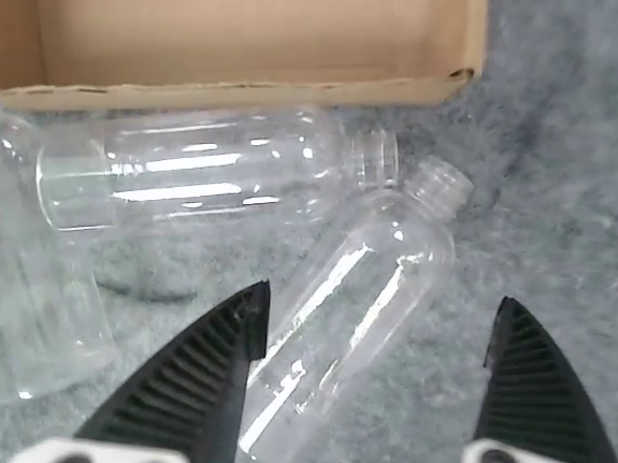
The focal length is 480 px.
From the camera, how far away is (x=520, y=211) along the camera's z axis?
17.2 centimetres

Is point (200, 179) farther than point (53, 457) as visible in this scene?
Yes

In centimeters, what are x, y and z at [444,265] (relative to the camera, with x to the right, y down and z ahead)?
(5.0, 1.3, 17.9)

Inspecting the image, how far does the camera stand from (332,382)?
0.191 metres

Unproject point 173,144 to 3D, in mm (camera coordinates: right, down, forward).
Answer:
(-51, -33, 182)

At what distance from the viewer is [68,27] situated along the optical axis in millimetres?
185

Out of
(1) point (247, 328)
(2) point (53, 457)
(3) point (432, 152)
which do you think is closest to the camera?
(2) point (53, 457)

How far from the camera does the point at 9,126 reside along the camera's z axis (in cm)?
18.9

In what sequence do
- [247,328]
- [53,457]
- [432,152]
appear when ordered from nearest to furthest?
[53,457] → [247,328] → [432,152]

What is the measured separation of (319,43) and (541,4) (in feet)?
0.250

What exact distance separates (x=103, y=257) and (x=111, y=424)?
0.121m

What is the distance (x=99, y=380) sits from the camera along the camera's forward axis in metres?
0.203

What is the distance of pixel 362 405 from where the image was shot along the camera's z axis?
191mm

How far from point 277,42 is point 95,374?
15.1 centimetres

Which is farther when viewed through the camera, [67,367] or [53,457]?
[67,367]

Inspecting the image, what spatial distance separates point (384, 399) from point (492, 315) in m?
0.053

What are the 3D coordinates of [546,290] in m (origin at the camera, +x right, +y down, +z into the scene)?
(0.087, 0.022, 0.175)

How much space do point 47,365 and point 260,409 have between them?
9.0 centimetres

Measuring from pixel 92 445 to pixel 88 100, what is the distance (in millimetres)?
116

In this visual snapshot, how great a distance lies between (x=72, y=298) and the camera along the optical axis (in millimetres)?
198

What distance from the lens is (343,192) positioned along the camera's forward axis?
0.179 metres

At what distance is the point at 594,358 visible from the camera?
17.7 centimetres
